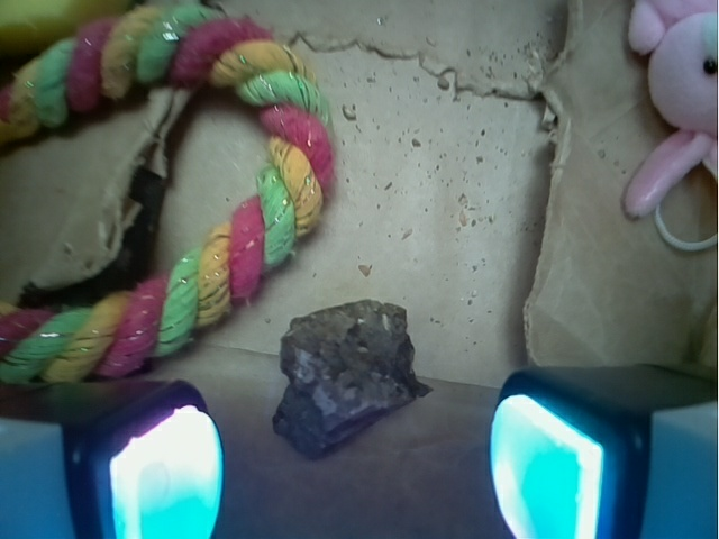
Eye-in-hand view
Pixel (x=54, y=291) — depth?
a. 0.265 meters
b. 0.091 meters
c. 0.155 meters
b
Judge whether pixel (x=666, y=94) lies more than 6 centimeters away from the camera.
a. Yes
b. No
a
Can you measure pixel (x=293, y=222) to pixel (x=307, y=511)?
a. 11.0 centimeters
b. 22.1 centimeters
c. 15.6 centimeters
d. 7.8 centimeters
d
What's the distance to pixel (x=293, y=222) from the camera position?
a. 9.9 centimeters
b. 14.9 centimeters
a
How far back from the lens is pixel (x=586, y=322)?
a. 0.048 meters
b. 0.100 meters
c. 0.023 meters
b
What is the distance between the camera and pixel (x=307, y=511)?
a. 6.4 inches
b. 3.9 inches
b
